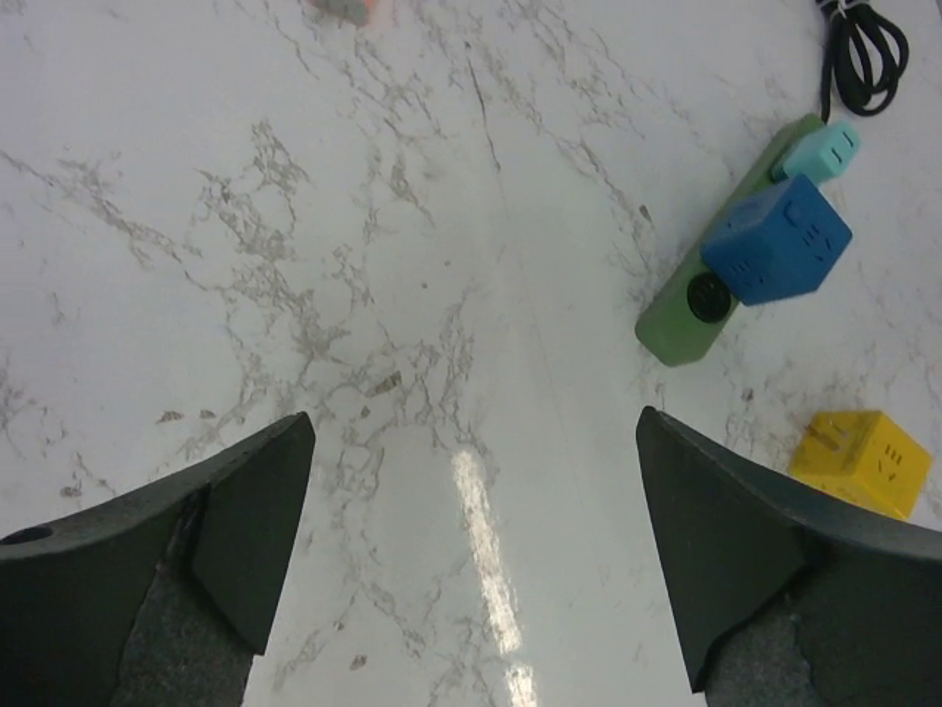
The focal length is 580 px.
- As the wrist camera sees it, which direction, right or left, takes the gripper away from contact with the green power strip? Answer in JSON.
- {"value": "left"}
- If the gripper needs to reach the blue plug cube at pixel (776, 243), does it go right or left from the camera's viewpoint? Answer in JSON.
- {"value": "right"}
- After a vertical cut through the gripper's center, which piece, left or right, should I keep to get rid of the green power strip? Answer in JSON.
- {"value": "left"}
